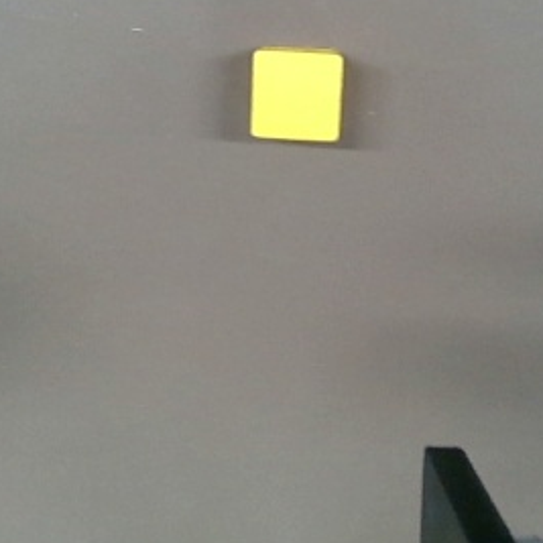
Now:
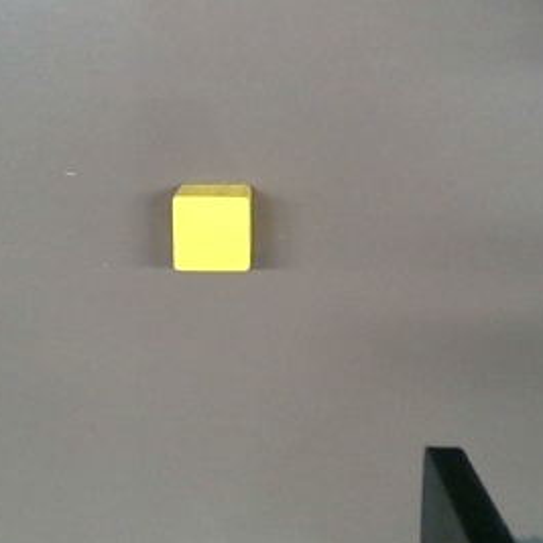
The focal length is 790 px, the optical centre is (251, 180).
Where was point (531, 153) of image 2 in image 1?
out of view
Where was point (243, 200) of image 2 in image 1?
[335, 59]
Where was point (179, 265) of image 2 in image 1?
[257, 132]
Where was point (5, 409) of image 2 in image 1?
[54, 290]
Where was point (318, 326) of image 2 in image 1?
[405, 215]
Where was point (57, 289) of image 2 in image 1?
[117, 159]
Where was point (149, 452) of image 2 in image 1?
[208, 346]
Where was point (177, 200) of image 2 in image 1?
[259, 58]
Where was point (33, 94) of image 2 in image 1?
out of view
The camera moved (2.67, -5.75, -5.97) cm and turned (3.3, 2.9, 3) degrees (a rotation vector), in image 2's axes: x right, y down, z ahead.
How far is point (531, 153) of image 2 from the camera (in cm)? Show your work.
In image 1: out of view, so can't triangulate
Estimated depth ≈ 53.9 cm
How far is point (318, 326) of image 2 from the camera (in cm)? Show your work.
In image 1: (405, 215)
Lens distortion: small
Corrected for the turn = (405, 215) rotated by (-3.3, -2.9, -3) degrees = (367, 253)
Shift in y = 253 − 326 = -73 px
Pixels from centre = 253 − 180 = 73 px
Depth = (focal length × move down − pixels from centre × move ahead) ÷ shift = (790 × (-5.75) − 73 × (-5.97)) ÷ (-73) = (-4542.5 − (-435.81)) ÷ (-73) = -4106.69 ÷ (-73) = 56.3 cm
